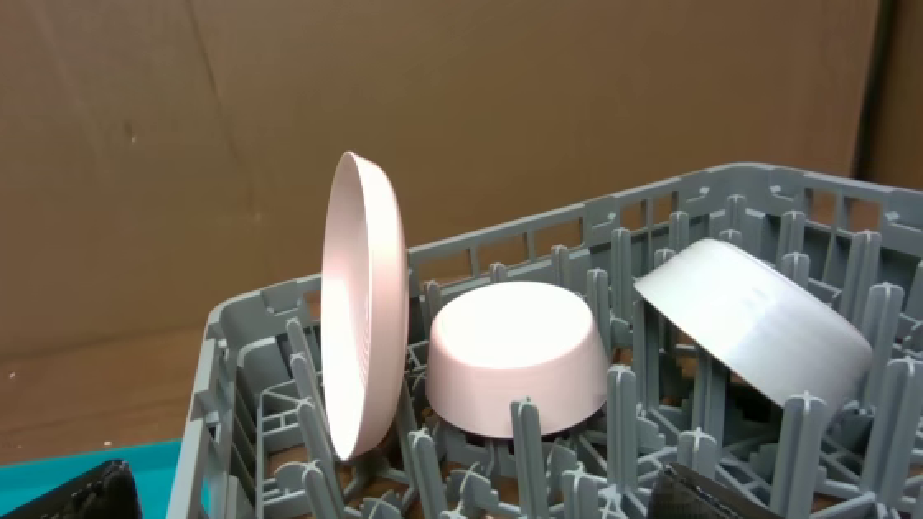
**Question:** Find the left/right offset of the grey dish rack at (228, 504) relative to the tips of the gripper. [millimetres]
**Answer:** Left 87 mm.

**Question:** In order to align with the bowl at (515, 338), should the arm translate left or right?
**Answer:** Right.

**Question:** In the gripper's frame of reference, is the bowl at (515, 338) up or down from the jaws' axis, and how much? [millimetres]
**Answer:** Down 79 mm.

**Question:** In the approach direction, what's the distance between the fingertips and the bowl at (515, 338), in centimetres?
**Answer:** 19.7 cm.

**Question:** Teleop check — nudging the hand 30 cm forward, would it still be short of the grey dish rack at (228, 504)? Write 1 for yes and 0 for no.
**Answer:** 0

